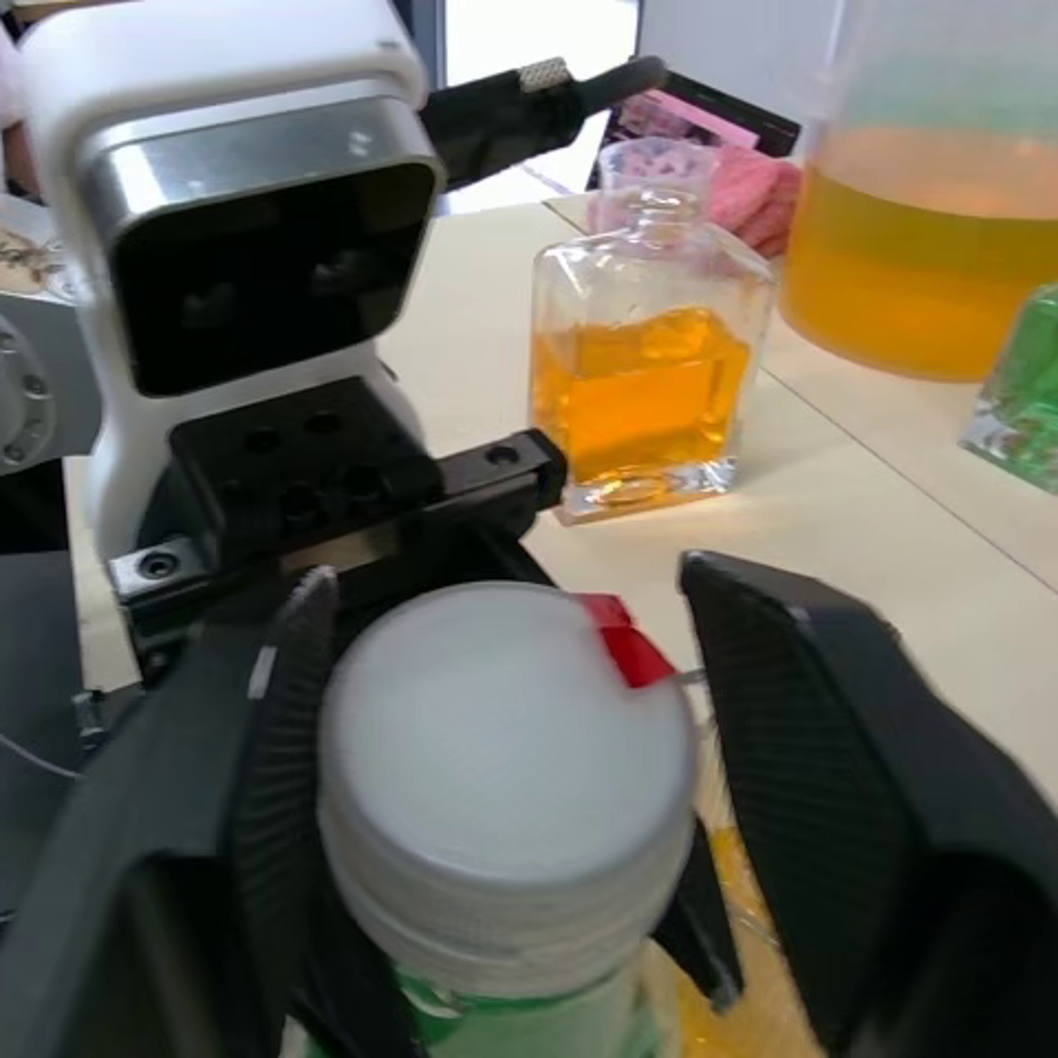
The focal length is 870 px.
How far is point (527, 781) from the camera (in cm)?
8.9
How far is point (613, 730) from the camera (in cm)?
9.3
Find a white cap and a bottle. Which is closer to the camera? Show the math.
White cap: pixel (508, 792), depth ≈ 8.8 cm
Bottle: pixel (1052, 419), depth ≈ 41.2 cm
Comparison: 8.8 < 41.2
Closer: white cap
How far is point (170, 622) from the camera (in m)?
0.13
